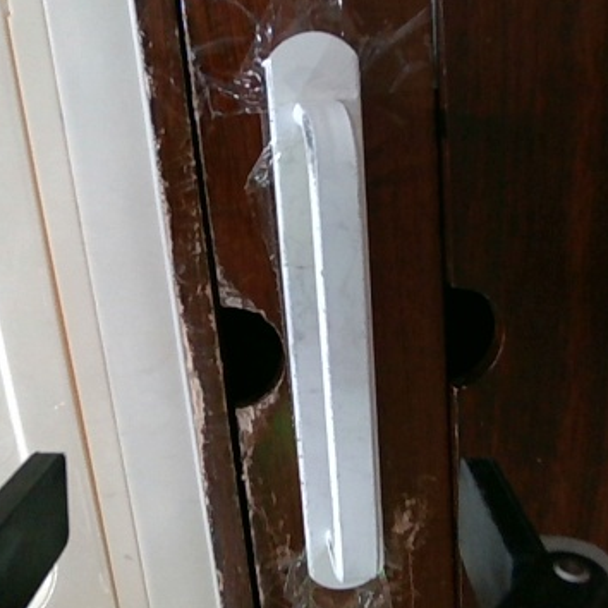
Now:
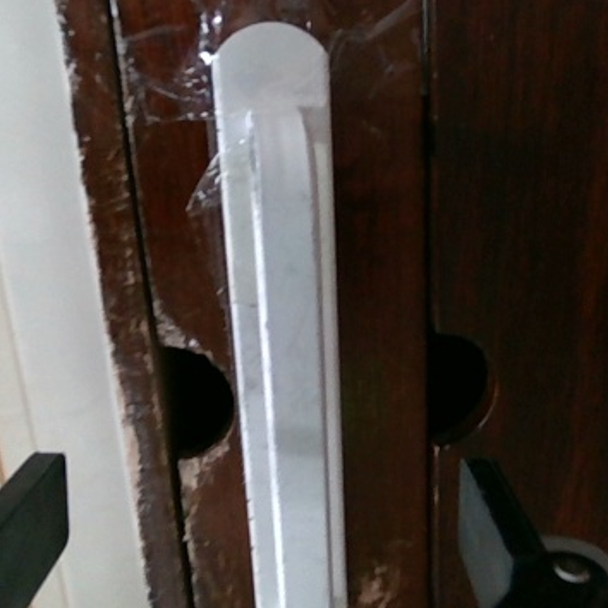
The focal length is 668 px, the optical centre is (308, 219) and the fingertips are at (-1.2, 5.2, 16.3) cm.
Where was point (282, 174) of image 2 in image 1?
[333, 146]
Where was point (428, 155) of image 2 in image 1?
[440, 138]
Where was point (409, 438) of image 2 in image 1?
[431, 382]
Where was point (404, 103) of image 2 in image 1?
[419, 96]
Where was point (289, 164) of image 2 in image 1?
[338, 139]
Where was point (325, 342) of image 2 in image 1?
[365, 291]
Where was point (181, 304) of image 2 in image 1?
[239, 270]
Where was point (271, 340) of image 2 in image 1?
[325, 285]
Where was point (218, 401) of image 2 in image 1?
[270, 354]
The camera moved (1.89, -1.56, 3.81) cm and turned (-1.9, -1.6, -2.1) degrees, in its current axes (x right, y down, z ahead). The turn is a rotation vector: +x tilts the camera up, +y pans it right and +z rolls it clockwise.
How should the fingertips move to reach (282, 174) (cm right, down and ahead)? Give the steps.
Same point in image 1: (333, 146)
Lens distortion: small
With the camera's turn undone = (333, 146) rotated by (1.9, 1.6, 2.1) degrees = (355, 125)
Parallax in x = 355 - 282 = 73 px
Pixels from centre = 355 - 308 = 47 px
Depth = (focal length * move right - pixels from centre * move ahead) / parallax = (668 * 1.89 - 47 * 3.81) / 73 = (1262.52 - 179.07) / 73 = 1083.45 / 73 = 14.8 cm
Right of the camera = (x - centre x) * depth / focal length = (282 - 308) * 14.8 / 668 = -0.6 cm
Down from the camera = (y - centre y) * depth / focal length = (174 - 219) * 14.8 / 668 = -1.0 cm
From the fingertips = (right, down, depth) - fingertips = (-0.6, -1.0, 14.8) - (-1.2, 5.2, 16.3) = (0.6, -6.2, -1.5) cm
Would closing now pinch that exact spot? no
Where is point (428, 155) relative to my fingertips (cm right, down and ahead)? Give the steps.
Same point in image 1: (440, 138)
Lens distortion: small
With the camera's turn undone = (440, 138) rotated by (1.9, 1.6, 2.1) degrees = (463, 120)
Parallax in x = 463 - 428 = 35 px
Pixels from centre = 463 - 308 = 155 px
Depth = (focal length * move right - pixels from centre * move ahead) / parallax = (668 * 1.89 - 155 * 3.81) / 35 = (1262.52 - 590.55) / 35 = 671.97 / 35 = 19.2 cm
Right of the camera = (x - centre x) * depth / focal length = (428 - 308) * 19.2 / 668 = 3.4 cm
Down from the camera = (y - centre y) * depth / focal length = (155 - 219) * 19.2 / 668 = -1.8 cm
From the fingertips = (right, down, depth) - fingertips = (3.4, -1.8, 19.2) - (-1.2, 5.2, 16.3) = (4.6, -7.0, 2.9) cm
Would closing now pinch that exact spot? no
